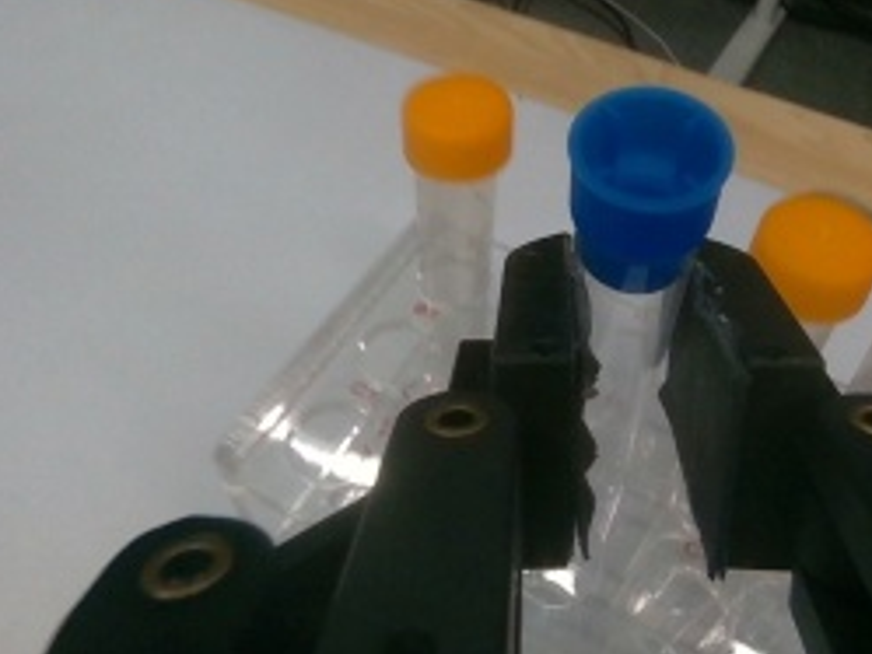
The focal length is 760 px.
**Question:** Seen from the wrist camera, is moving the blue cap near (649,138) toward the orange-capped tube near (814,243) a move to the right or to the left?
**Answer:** right

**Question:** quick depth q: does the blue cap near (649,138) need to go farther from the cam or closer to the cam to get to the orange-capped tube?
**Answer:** farther

